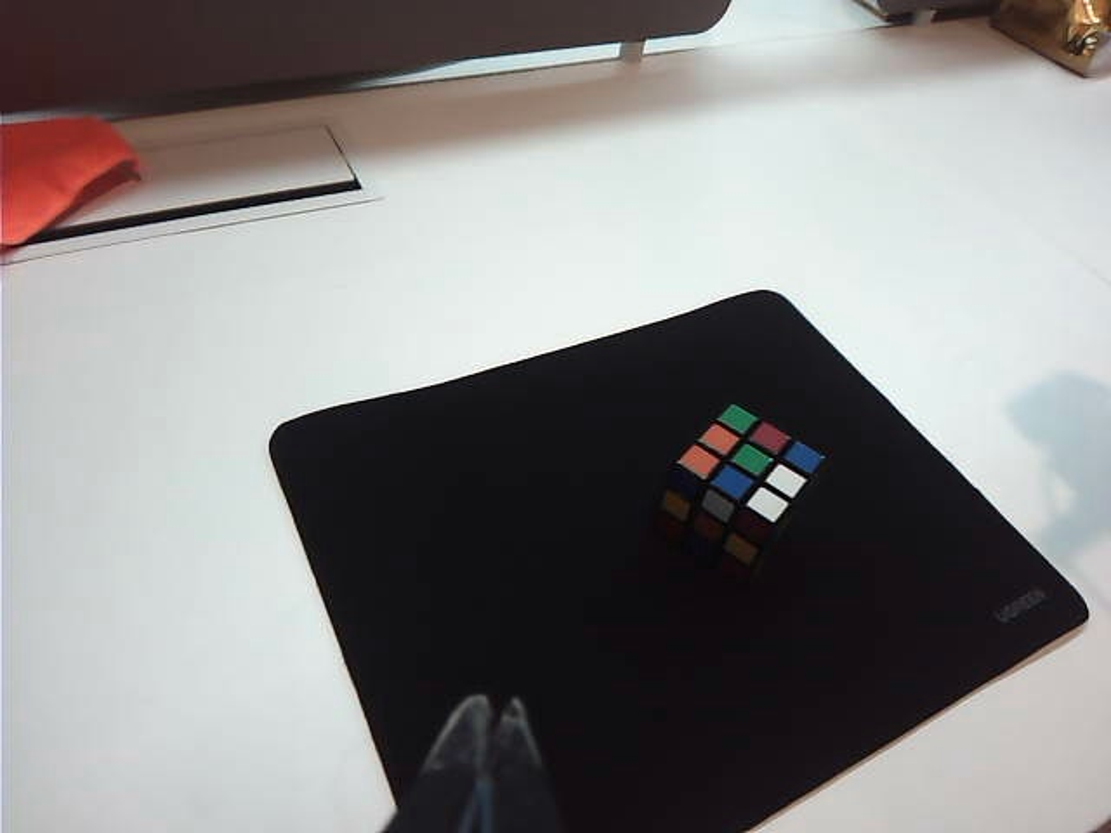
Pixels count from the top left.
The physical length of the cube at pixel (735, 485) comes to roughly 8.2 cm.
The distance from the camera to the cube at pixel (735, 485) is 38.0 cm.
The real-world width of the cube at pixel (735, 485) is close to 5.7 cm.
